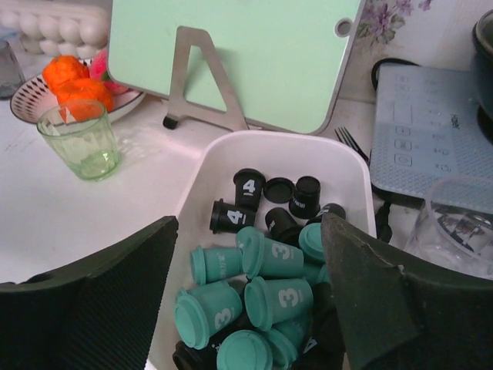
The fork at pixel (343, 134) lies ahead of the gripper tips, along the gripper axis, by 23.1 centimeters.
Relative to the gripper, the green board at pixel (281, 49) is on the right.
Taken left-right from the claw, the fork at pixel (343, 134) is located 13.2 centimeters right.
Counting only the direction the gripper points, the green board is ahead of the jaw tips by 24.7 centimeters.
